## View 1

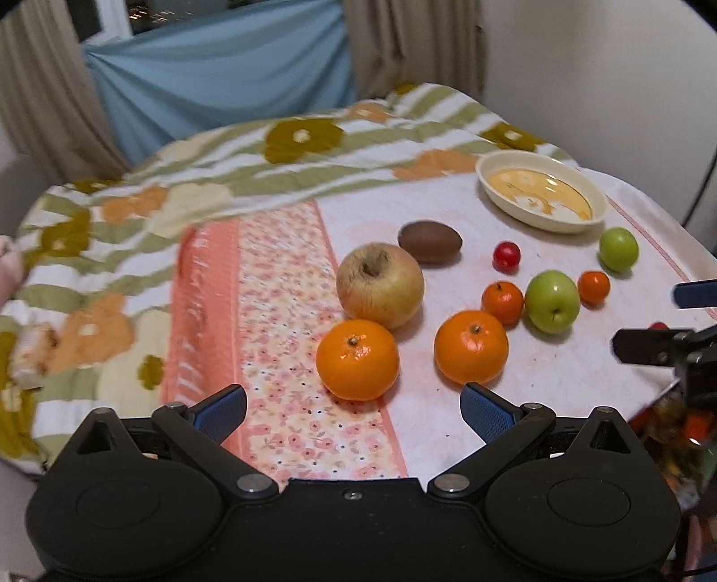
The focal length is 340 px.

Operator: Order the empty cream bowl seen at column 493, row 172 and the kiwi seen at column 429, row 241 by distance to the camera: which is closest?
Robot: kiwi
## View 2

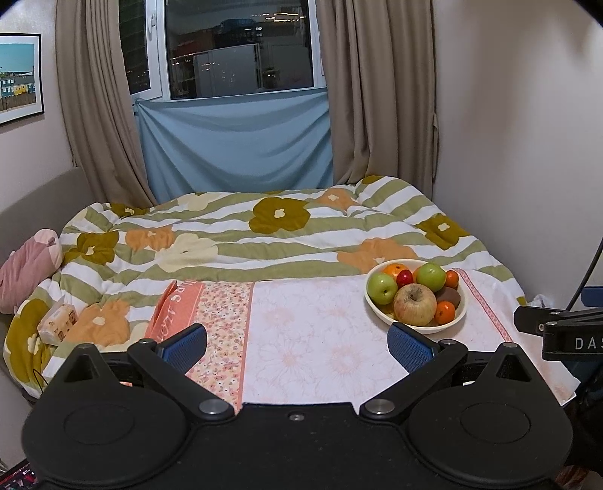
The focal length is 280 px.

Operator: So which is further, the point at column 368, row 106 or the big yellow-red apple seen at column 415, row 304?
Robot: point at column 368, row 106
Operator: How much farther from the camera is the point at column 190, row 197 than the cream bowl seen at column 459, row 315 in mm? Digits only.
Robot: 987
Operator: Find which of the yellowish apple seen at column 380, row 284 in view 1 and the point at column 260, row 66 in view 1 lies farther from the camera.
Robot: point at column 260, row 66 in view 1
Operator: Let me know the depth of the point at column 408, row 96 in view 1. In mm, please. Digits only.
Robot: 1114
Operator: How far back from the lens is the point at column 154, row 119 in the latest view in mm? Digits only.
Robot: 1359
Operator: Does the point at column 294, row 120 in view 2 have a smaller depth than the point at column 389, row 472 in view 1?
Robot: no
